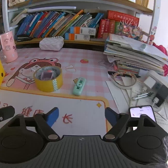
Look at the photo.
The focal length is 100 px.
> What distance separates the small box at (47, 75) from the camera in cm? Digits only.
26.3
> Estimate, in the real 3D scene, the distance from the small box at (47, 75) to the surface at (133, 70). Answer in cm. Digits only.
33.0
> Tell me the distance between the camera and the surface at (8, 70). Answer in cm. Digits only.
34.0
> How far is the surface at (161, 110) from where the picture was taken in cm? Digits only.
21.7
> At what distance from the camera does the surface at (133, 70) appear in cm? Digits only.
36.5
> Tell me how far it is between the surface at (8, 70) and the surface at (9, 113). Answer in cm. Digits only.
35.4
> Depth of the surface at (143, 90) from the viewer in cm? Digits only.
27.6
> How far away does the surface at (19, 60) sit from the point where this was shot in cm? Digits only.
40.6
